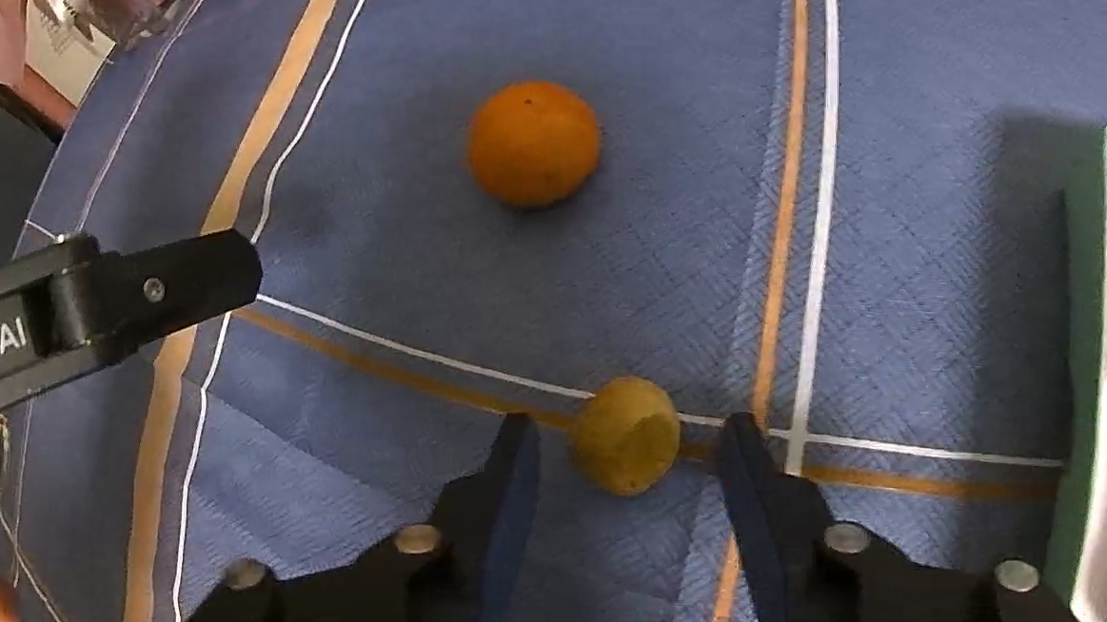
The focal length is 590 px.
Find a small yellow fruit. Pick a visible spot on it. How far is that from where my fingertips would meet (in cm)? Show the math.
Where the fingertips would meet: pixel (628, 440), depth ~ 12.9 cm
Small yellow fruit: pixel (626, 436), depth ~ 11.6 cm
Ahead = object depth - fingertip depth = 11.6 - 12.9 = -1.3 cm
Right of the fingertips ~ 0.0 cm
Down from the fingertips ~ -0.5 cm
Total distance = sqrt(ahead**2 + right**2 + down**2) = sqrt((-1.3)**2 + 0.0**2 + (-0.5)**2) = 1.4 cm
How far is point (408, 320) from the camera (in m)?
0.16
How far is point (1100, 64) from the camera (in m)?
0.13
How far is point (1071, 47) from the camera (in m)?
0.13
